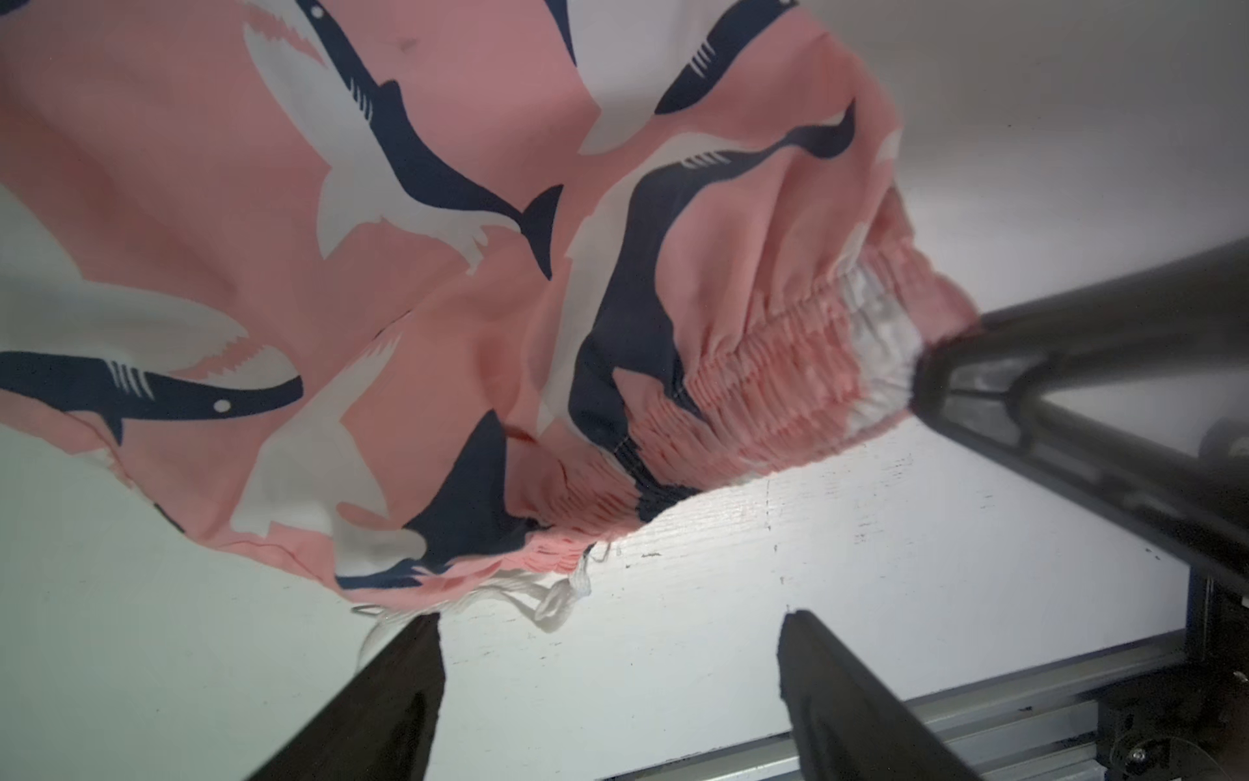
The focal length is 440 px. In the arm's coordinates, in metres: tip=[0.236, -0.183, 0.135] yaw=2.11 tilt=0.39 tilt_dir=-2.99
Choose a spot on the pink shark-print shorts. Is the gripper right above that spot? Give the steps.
Pink shark-print shorts: at (444, 280)
Spot straight below the gripper: (580, 464)
Gap right in the image ≈ -0.059 m
Gap up in the image ≈ 0.084 m
Image right, in the arm's axes = (cos(yaw), sin(yaw)) = (cos(2.11), sin(2.11)) = (-0.513, 0.858)
Image up, in the arm's axes = (-sin(yaw), cos(yaw)) = (-0.858, -0.513)
Move = gap right × image right + gap up × image up = -0.059 × (-0.513, 0.858) + 0.084 × (-0.858, -0.513) = (-0.042, -0.094) m
Target = tip + move = (0.236, -0.183) + (-0.042, -0.094) = (0.194, -0.277) m
Distance to move = √((-0.042)² + (-0.094)²) = 0.103 m
Lined up (within 0.02 m)? 0.103 ≥ 0.02, so no
